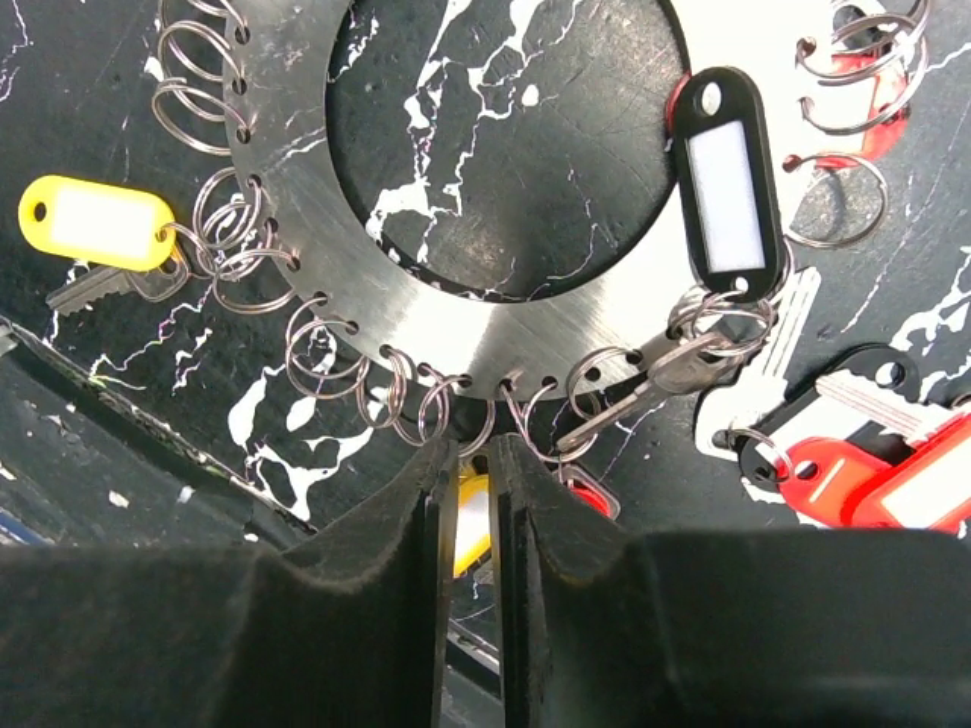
A box must be placed so both the silver key at 736,405 and the yellow tag at 72,219 are to its right in the image. Which one should it sit just beside, the silver key at 736,405 or the yellow tag at 72,219? Answer: the yellow tag
A person stands opposite the camera, facing it. Is 'reach right from the silver key at 736,405' the right advice for getting the yellow tag at 72,219? Answer: yes
Calling sorted(objects, key=lambda o: o.y) on pixel coordinates with y pointing down, which is last, the yellow tag at 72,219 or the silver key at 736,405? Answer: the silver key
